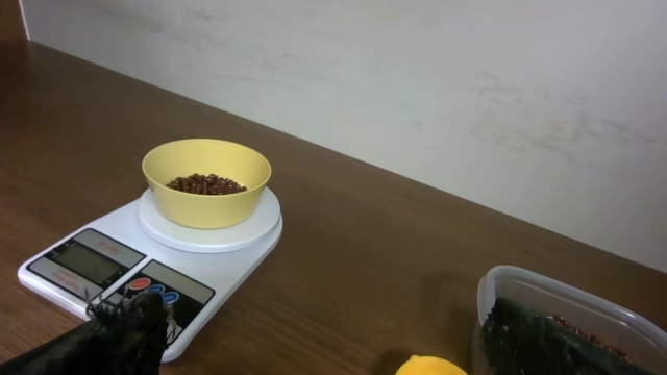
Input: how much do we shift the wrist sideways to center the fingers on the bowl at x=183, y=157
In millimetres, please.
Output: For the bowl at x=183, y=157: 162 mm to the left.
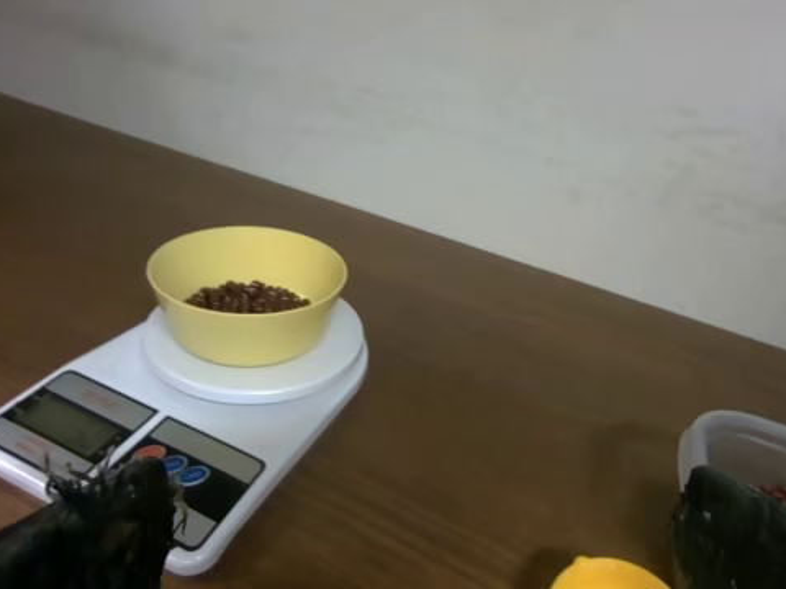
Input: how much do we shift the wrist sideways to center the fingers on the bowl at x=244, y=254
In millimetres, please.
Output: For the bowl at x=244, y=254: 137 mm to the left.
